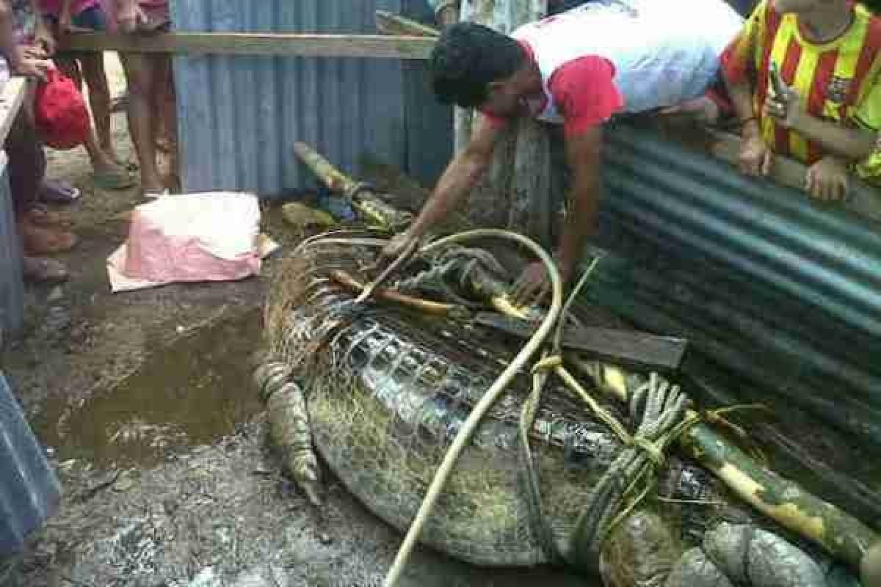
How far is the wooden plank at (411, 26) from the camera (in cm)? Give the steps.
Endpoints: (375, 23), (439, 29)
Physical span ≈ 39.5 cm
Span in the image = √((439 − 375)² + (29 − 23)²) = 64 px
Focal length ≈ 830 px
Depth = focal length × physical span ÷ span in the image = 830 × 39.5 ÷ 64 = 512.3 cm
